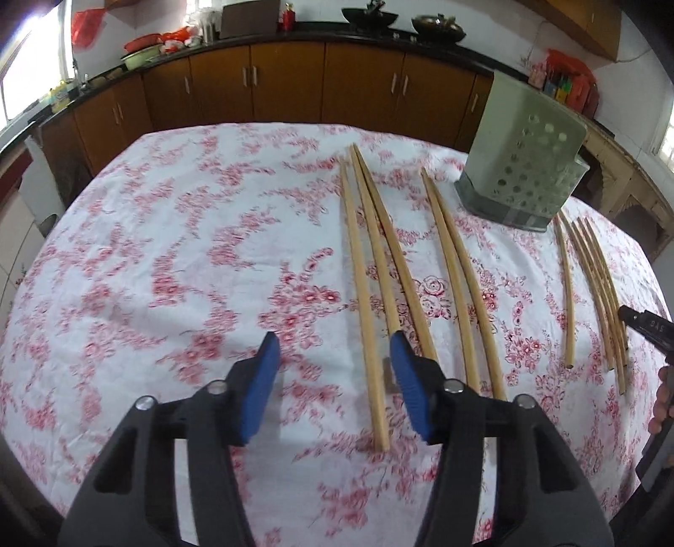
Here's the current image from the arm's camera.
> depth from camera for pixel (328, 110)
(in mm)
1158 mm
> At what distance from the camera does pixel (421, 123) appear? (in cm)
115.3 cm
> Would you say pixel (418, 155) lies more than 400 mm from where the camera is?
no
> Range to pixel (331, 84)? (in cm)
103.0 cm
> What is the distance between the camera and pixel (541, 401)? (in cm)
12.2 cm
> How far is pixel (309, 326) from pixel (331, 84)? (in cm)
131.3 cm
